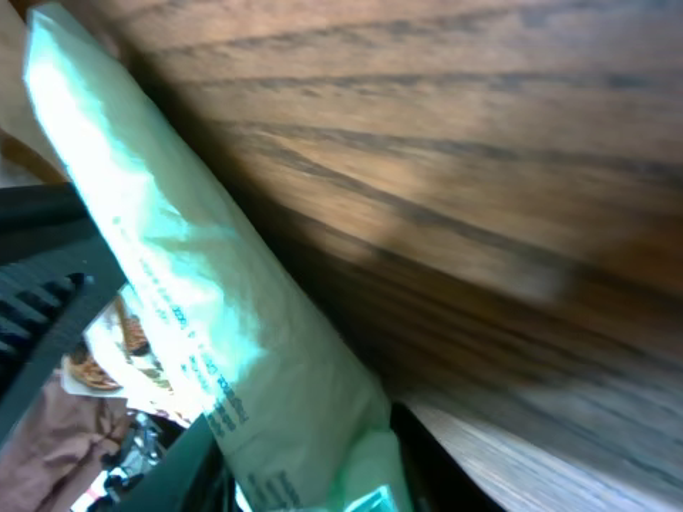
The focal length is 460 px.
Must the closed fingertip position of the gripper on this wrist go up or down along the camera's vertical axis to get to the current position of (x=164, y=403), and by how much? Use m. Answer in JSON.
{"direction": "down", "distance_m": 0.028}

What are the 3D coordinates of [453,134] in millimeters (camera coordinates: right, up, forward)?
(13, 14, 54)

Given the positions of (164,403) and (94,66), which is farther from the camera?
(164,403)

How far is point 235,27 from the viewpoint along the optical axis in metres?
0.068

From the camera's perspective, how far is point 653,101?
4.0cm

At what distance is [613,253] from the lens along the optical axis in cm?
5.0

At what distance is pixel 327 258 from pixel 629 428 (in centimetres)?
5.3

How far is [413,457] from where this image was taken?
0.069m

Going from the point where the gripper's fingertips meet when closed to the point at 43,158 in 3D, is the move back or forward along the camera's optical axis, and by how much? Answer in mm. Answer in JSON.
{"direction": "forward", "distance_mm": 32}

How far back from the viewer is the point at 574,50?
4.1cm

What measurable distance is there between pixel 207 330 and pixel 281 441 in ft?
0.068

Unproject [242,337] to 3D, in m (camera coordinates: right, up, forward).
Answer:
(-0.016, -0.013, 0.073)

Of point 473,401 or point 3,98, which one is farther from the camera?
point 3,98

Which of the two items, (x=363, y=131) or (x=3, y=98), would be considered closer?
(x=363, y=131)

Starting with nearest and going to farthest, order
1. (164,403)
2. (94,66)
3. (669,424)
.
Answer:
(669,424), (94,66), (164,403)

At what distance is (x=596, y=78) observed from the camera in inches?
1.63

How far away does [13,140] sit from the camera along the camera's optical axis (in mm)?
126

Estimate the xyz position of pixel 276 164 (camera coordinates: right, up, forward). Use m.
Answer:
(-0.012, 0.016, 0.081)

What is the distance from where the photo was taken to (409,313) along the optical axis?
81 mm

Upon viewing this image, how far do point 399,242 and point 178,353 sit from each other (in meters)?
0.040

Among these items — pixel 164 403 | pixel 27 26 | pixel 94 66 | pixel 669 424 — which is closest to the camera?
pixel 669 424

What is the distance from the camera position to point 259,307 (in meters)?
0.075

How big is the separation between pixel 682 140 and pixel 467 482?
0.156ft

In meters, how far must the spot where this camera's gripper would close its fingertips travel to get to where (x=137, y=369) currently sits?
0.110

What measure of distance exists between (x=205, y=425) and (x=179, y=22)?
68 millimetres

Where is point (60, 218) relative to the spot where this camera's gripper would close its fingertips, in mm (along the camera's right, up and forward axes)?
(-58, 43, 4)
